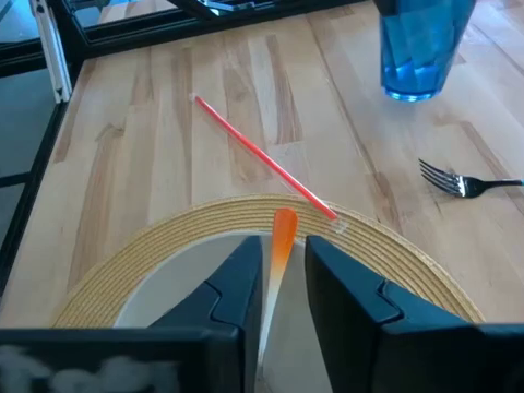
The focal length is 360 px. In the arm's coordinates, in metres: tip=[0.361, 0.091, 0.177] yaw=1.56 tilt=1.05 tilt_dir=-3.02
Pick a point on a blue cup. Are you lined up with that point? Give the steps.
Blue cup: at (423, 28)
Spot straight below the gripper: (327, 381)
Gap right in the image ≈ 0.123 m
Gap up in the image ≈ 0.266 m
Image right, in the arm's axes = (cos(yaw), sin(yaw)) = (cos(1.56), sin(1.56)) = (0.011, 1.000)
Image up, in the arm's axes = (-sin(yaw), cos(yaw)) = (-1.000, 0.011)
Move = gap right × image right + gap up × image up = 0.123 × (0.011, 1.000) + 0.266 × (-1.000, 0.011) = (-0.265, 0.126) m
Goal = tip + move = (0.361, 0.091) + (-0.265, 0.126) = (0.096, 0.217) m
Distance to move = √((-0.265)² + 0.126²) = 0.293 m
Lined up (within 0.02 m)? 0.293 ≥ 0.02, so no
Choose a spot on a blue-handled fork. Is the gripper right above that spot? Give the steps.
Blue-handled fork: at (461, 186)
Spot straight below the gripper: (327, 381)
Gap right in the image ≈ 0.142 m
Gap up in the image ≈ 0.160 m
Image right, in the arm's axes = (cos(yaw), sin(yaw)) = (cos(1.56), sin(1.56)) = (0.011, 1.000)
Image up, in the arm's axes = (-sin(yaw), cos(yaw)) = (-1.000, 0.011)
Move = gap right × image right + gap up × image up = 0.142 × (0.011, 1.000) + 0.160 × (-1.000, 0.011) = (-0.158, 0.144) m
Goal = tip + move = (0.361, 0.091) + (-0.158, 0.144) = (0.203, 0.235) m
Distance to move = √((-0.158)² + 0.144²) = 0.214 m
Lined up (within 0.02 m)? 0.214 ≥ 0.02, so no
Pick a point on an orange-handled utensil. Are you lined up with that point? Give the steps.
Orange-handled utensil: at (286, 217)
Spot straight below the gripper: (327, 381)
Gap right in the image ≈ -0.013 m
Gap up in the image ≈ 0.089 m
Image right, in the arm's axes = (cos(yaw), sin(yaw)) = (cos(1.56), sin(1.56)) = (0.011, 1.000)
Image up, in the arm's axes = (-sin(yaw), cos(yaw)) = (-1.000, 0.011)
Move = gap right × image right + gap up × image up = -0.013 × (0.011, 1.000) + 0.089 × (-1.000, 0.011) = (-0.089, -0.012) m
Goal = tip + move = (0.361, 0.091) + (-0.089, -0.012) = (0.272, 0.079) m
Distance to move = √((-0.089)² + (-0.012)²) = 0.090 m
Lined up (within 0.02 m)? 0.090 ≥ 0.02, so no
